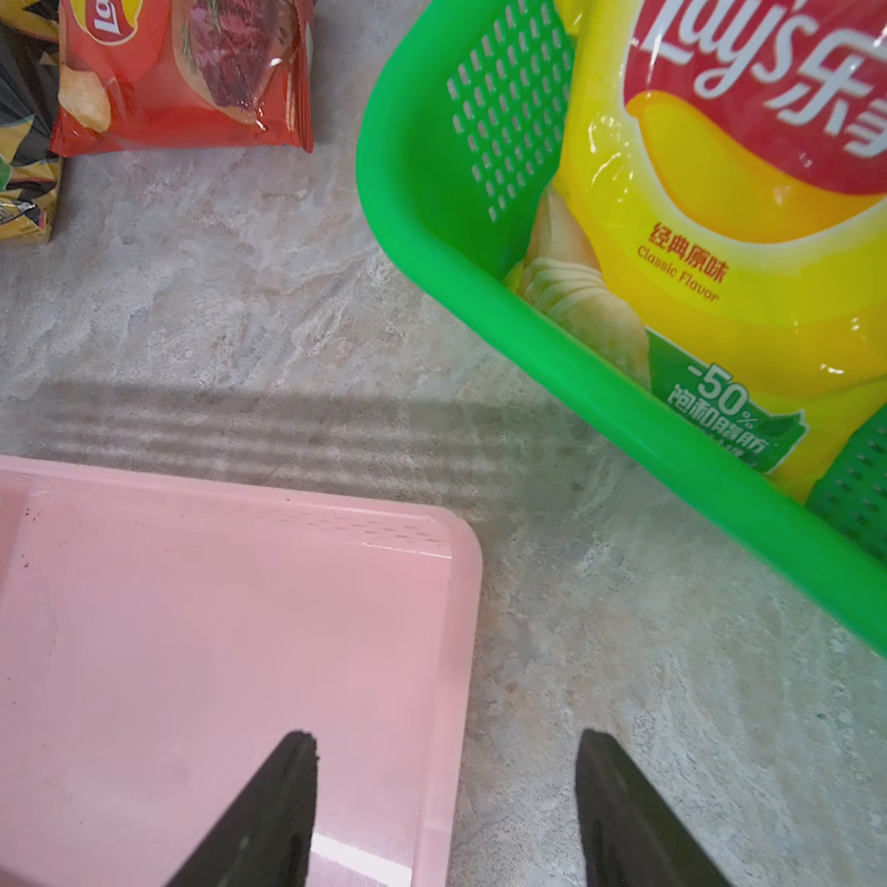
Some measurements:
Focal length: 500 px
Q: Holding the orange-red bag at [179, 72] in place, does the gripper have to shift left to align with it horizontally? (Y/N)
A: Y
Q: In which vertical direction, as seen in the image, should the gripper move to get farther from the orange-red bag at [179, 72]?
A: down
